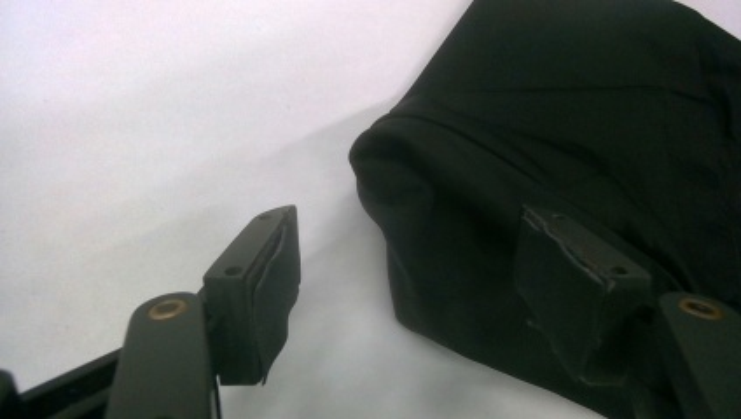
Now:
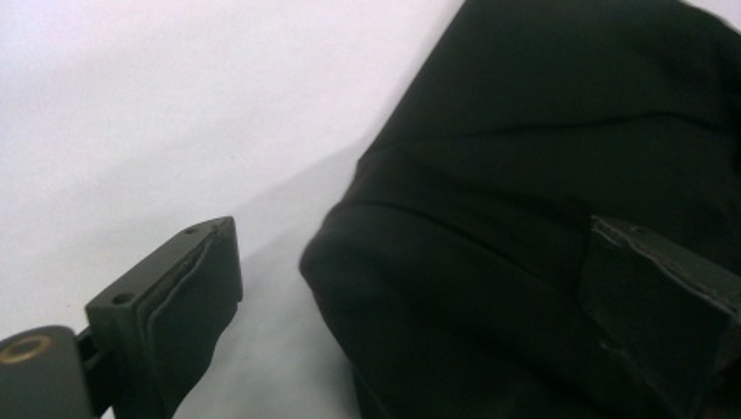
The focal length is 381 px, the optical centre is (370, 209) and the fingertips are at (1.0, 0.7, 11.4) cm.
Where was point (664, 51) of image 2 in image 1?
[650, 40]
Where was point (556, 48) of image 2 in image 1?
[555, 35]
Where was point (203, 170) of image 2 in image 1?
[266, 114]
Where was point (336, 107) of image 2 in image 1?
[371, 72]
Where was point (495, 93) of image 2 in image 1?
[503, 67]
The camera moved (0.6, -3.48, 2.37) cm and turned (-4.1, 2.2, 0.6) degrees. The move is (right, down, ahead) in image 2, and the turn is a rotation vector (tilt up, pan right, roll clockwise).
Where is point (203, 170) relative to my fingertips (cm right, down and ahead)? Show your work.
Same point in image 1: (266, 114)
Lens distortion: small
With the camera's turn undone = (266, 114) rotated by (4.1, -2.2, -0.6) degrees = (247, 84)
Parallax in y = 84 - 170 = -86 px
Pixels from centre = 84 - 209 = -125 px
Depth = (focal length * move down - pixels from centre * move ahead) / parallax = (381 * (-3.48) - (-125) * 2.37) / (-86) = (-1325.88 - (-296.25)) / (-86) = -1029.63 / (-86) = 12.0 cm
Right of the camera = (x - centre x) * depth / focal length = (203 - 370) * 12.0 / 381 = -5.3 cm
Down from the camera = (y - centre y) * depth / focal length = (170 - 209) * 12.0 / 381 = -1.2 cm
Offset = (right, down, depth) - fingertips = (-5.3, -1.2, 12.0) - (1.0, 0.7, 11.4) = (-6.3, -1.9, 0.6) cm
If I closed now, would that point be between the fingertips? no
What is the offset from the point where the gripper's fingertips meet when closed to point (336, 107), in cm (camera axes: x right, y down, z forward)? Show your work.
Same point in image 1: (371, 72)
Lens distortion: small
With the camera's turn undone = (371, 72) rotated by (4.1, -2.2, -0.6) degrees = (355, 40)
Parallax in y = 40 - 107 = -67 px
Pixels from centre = 40 - 209 = -169 px
Depth = (focal length * move down - pixels from centre * move ahead) / parallax = (381 * (-3.48) - (-169) * 2.37) / (-67) = (-1325.88 - (-400.53)) / (-67) = -925.35 / (-67) = 13.8 cm
Right of the camera = (x - centre x) * depth / focal length = (336 - 370) * 13.8 / 381 = -1.2 cm
Down from the camera = (y - centre y) * depth / focal length = (107 - 209) * 13.8 / 381 = -3.7 cm
Offset = (right, down, depth) - fingertips = (-1.2, -3.7, 13.8) - (1.0, 0.7, 11.4) = (-2.2, -4.4, 2.4) cm
If I closed now, would that point be between the fingertips? no
